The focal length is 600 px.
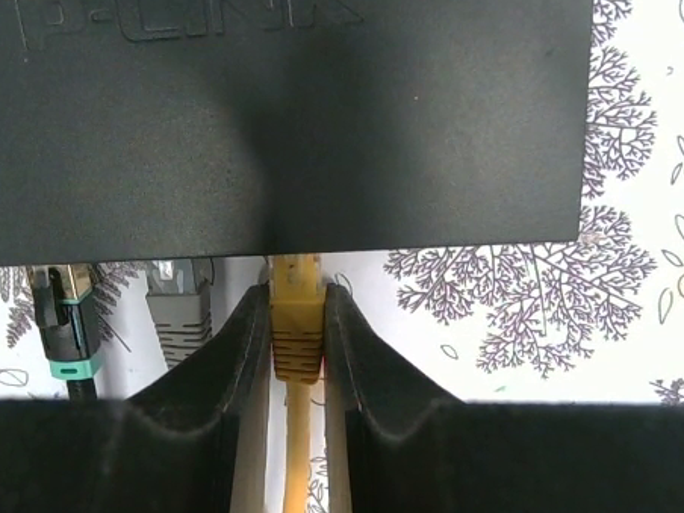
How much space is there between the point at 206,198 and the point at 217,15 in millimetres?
35

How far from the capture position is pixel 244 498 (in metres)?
0.077

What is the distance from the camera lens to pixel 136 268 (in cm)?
15.2

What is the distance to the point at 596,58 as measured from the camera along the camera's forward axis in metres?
0.130

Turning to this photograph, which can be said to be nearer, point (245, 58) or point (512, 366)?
point (245, 58)

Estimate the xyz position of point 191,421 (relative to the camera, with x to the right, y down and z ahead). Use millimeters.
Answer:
(-17, 19, 69)

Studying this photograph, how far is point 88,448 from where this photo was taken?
0.033 meters

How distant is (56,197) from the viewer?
0.119m

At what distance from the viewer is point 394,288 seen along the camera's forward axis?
0.152 metres

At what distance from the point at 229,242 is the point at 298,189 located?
1.9 centimetres

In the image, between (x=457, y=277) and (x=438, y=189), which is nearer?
(x=438, y=189)

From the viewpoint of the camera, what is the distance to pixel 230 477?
0.062 metres

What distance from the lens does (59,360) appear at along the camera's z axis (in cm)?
14.7

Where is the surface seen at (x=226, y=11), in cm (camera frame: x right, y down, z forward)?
(-2.1, -4.5, 10.5)

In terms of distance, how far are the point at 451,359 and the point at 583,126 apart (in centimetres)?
7.1

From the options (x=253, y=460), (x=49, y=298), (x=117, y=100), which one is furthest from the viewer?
(x=49, y=298)

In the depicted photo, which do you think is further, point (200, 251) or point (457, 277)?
point (457, 277)

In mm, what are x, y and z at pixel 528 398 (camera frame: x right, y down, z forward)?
(49, 37, 163)

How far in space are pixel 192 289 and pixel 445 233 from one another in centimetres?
6.2

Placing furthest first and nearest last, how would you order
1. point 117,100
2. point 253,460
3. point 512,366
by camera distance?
point 512,366
point 117,100
point 253,460

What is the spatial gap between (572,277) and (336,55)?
0.270 feet

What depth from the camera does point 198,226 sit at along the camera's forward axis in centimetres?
12.1
